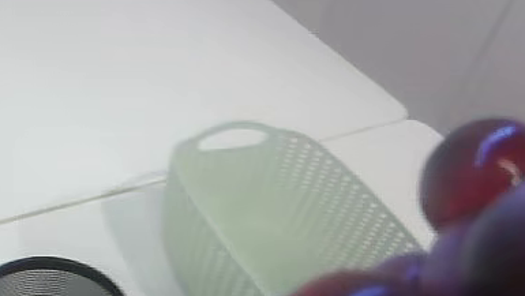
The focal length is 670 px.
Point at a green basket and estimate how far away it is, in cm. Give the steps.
Pixel: (265, 214)
Opposite edges: (167, 249), (352, 173)
Apparent span = √((352 − 167)² + (249 − 173)²) = 200 px
Real span ≈ 16.4 cm
Depth = focal length × real span / apparent span = 670 × 16.4 / 200 = 54.9 cm
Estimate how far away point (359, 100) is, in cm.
86.7
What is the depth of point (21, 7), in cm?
75.7
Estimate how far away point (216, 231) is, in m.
0.438
